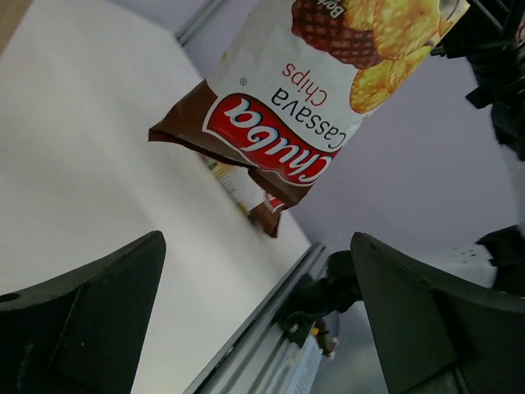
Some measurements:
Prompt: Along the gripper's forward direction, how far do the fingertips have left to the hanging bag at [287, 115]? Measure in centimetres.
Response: Roughly 13.7cm ahead of the tips.

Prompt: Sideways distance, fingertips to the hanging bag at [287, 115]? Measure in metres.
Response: Roughly 0.020m to the right.

